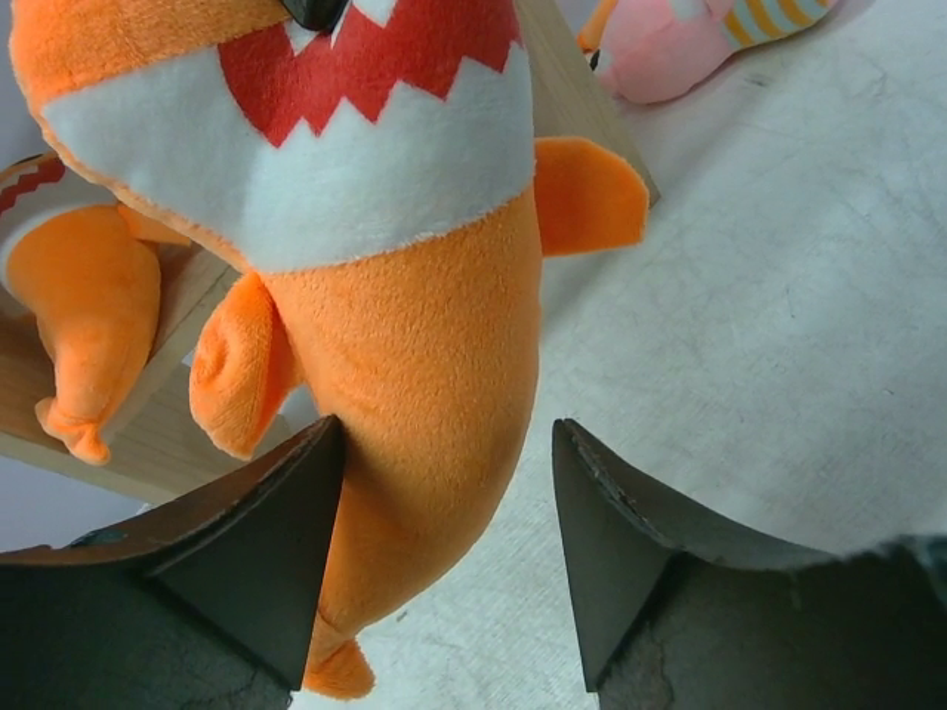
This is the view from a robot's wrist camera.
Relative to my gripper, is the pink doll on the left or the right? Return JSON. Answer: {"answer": "right"}
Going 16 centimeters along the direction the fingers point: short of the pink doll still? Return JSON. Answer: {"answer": true}
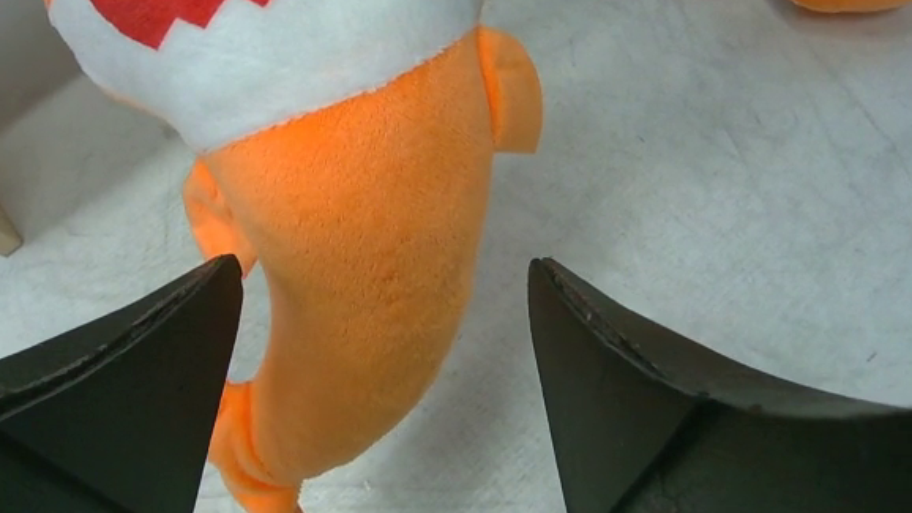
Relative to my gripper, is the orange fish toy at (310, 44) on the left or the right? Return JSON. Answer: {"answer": "left"}
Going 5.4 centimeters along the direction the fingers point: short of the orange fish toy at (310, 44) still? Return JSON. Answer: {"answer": false}
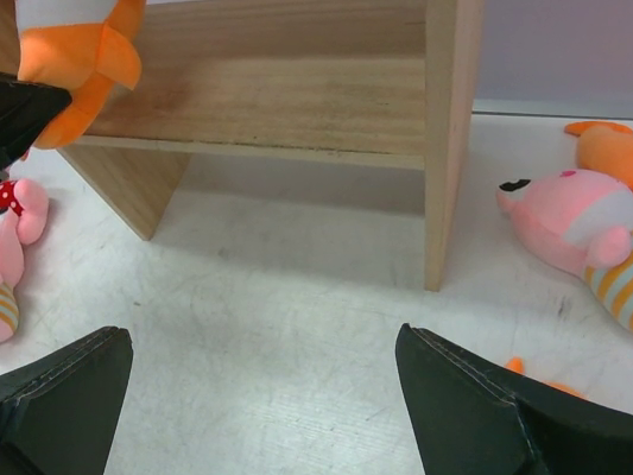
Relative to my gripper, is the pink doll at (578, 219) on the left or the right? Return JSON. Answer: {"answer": "right"}
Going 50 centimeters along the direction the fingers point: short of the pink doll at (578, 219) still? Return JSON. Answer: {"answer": false}
